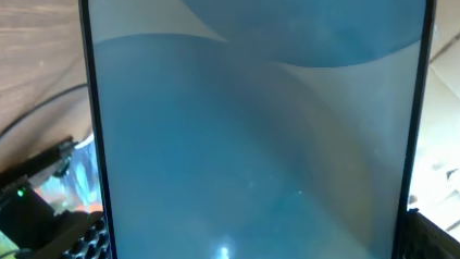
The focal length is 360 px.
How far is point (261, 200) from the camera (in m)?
0.090
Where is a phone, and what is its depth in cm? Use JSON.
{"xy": [259, 51], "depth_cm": 7.8}
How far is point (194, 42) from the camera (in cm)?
7.8
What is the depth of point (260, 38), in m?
0.077
